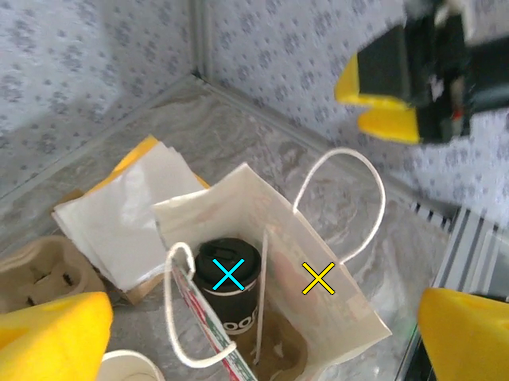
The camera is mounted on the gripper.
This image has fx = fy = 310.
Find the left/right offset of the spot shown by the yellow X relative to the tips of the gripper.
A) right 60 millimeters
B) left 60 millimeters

A

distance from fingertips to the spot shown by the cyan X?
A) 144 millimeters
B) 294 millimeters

B

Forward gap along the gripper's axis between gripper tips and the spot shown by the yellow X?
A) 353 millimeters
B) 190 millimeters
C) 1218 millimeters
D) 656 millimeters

B

